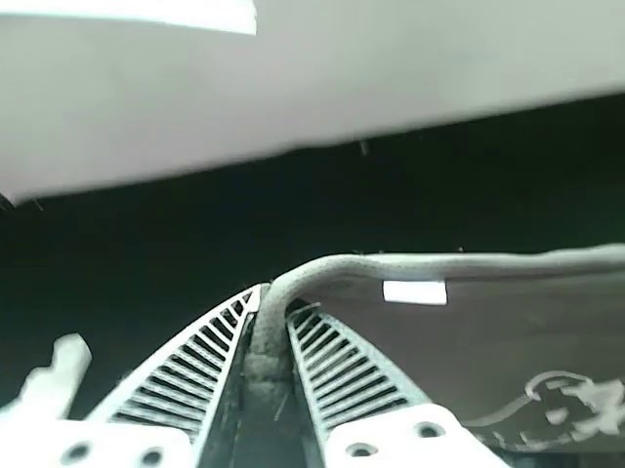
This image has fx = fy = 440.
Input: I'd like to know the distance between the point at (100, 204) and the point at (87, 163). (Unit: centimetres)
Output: It's about 3.9 centimetres.
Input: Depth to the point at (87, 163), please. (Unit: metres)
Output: Roughly 0.405 metres.
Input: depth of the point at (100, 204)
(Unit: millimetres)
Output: It's about 415 millimetres away.
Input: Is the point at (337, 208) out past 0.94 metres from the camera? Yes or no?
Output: no
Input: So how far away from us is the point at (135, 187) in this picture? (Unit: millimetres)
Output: Somewhere near 415 millimetres.
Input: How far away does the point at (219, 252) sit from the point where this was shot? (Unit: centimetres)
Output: I'd estimate 39.7 centimetres.
